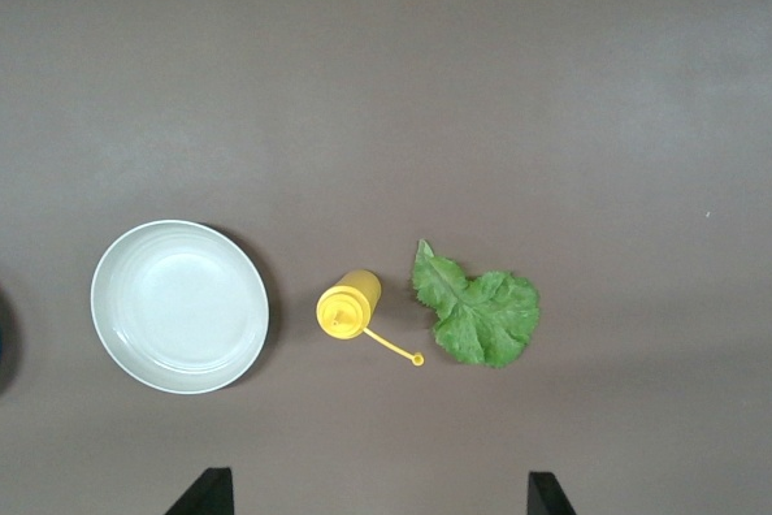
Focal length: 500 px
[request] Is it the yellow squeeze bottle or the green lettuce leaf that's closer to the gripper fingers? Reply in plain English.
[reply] The yellow squeeze bottle is nearest.
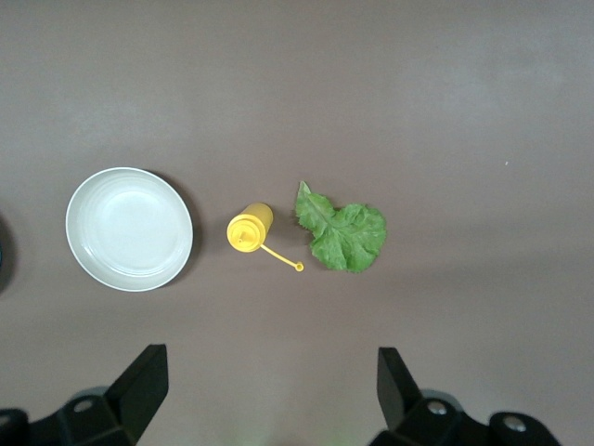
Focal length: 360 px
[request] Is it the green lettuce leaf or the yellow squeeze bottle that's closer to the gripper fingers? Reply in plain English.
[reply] The yellow squeeze bottle is nearest.
